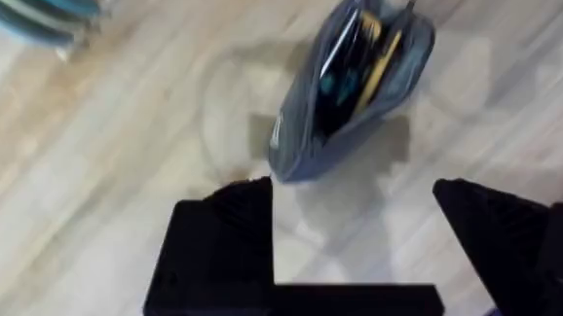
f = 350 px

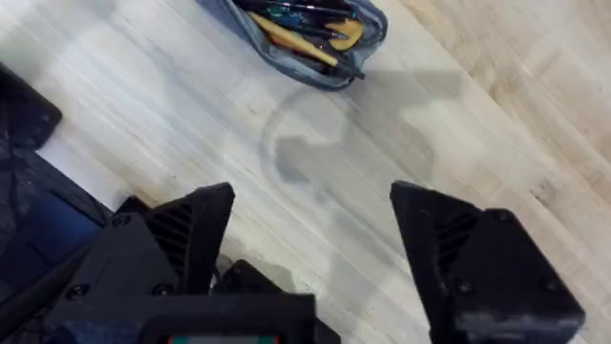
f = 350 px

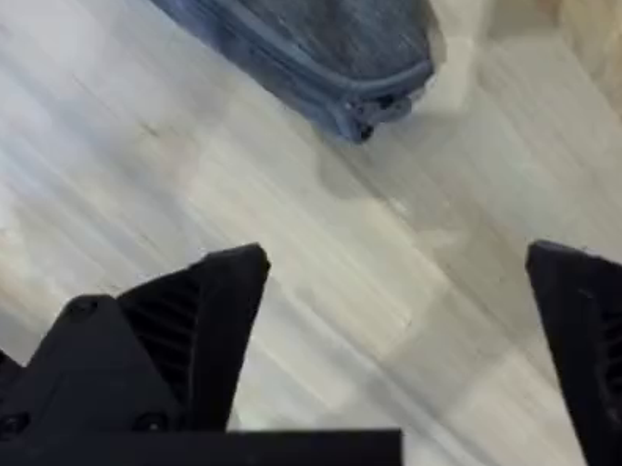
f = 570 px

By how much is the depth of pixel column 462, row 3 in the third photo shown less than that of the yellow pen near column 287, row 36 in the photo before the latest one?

0.096 m

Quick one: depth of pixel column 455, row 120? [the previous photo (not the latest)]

around 0.434 m

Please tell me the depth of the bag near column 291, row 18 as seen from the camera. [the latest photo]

around 0.230 m

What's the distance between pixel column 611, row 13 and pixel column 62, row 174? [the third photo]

around 0.331 m

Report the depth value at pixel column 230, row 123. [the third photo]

around 0.339 m

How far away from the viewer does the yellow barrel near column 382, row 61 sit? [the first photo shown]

around 0.381 m

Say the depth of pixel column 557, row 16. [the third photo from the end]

around 0.416 m

